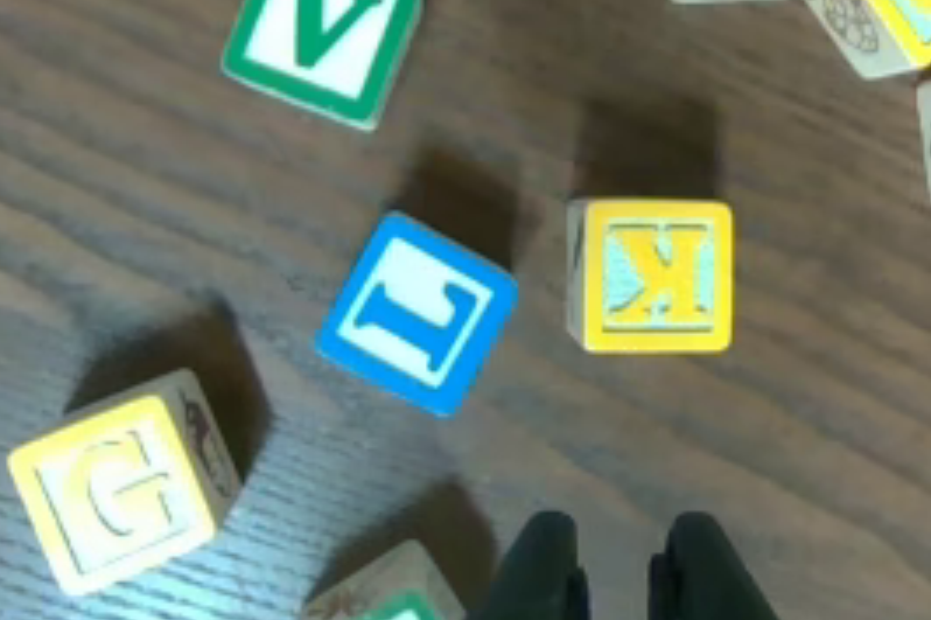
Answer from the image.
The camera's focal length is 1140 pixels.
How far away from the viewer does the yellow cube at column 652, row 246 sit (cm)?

Looks like 22.7 cm.

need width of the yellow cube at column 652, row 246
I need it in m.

It measures about 0.032 m.

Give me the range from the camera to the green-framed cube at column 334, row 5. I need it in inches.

Somewhere near 8.6 in.

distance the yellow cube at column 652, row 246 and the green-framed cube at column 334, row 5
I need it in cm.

I'd say 7.8 cm.

